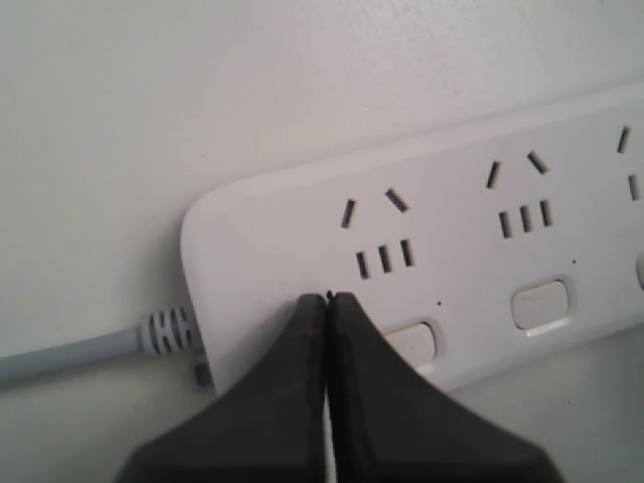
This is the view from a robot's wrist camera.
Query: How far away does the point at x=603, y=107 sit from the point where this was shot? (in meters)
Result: 0.144 meters
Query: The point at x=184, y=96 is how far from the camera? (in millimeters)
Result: 140 millimeters
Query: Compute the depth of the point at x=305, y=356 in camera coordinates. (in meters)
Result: 0.086 meters
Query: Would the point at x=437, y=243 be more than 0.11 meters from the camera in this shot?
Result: Yes
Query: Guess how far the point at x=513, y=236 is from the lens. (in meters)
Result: 0.139 meters
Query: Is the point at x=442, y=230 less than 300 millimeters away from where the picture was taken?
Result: Yes
